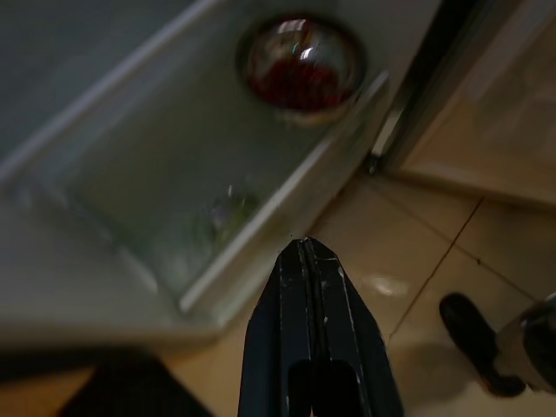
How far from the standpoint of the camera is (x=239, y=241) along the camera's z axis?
44.2 cm

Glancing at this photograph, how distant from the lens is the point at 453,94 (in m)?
0.518

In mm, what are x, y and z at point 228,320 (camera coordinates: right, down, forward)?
(-94, 203, 640)

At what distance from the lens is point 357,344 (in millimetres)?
69

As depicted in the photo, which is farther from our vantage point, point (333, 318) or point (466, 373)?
point (466, 373)

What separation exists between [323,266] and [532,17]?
47.6cm

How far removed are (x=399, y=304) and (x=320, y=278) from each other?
0.721 meters

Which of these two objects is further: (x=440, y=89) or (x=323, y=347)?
(x=440, y=89)

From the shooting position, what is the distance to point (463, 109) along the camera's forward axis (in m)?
0.560

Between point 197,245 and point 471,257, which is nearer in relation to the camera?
point 197,245

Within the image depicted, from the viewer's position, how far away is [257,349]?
2.78 inches

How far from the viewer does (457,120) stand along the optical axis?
0.586 meters

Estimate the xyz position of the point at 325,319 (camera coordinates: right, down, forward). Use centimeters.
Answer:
(0.9, 2.3, 7.3)

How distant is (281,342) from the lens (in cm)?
6.9

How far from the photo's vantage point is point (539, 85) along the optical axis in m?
0.477

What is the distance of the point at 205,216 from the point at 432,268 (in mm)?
496

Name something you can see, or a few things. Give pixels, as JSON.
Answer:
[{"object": "tiled floor", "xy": [409, 252]}]

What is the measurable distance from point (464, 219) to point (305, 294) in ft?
2.747
